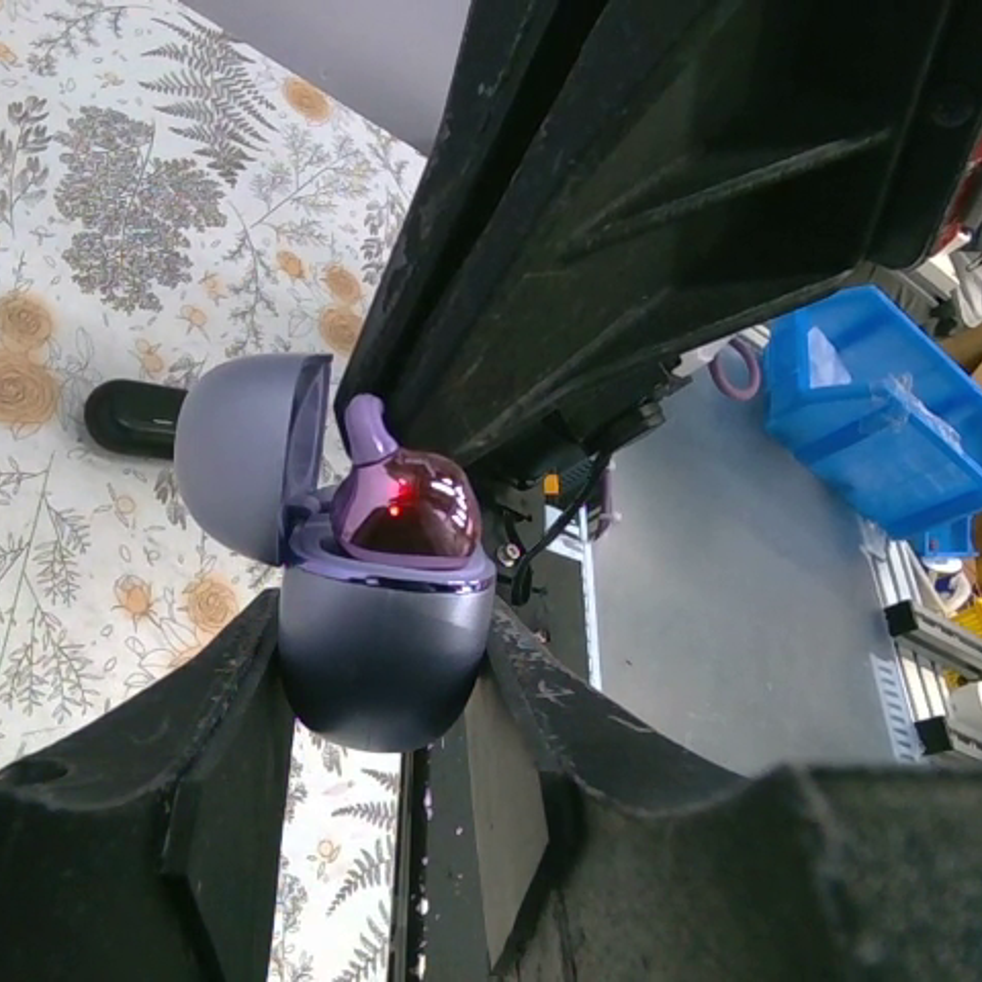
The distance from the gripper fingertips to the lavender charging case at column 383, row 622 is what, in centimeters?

4.7 cm

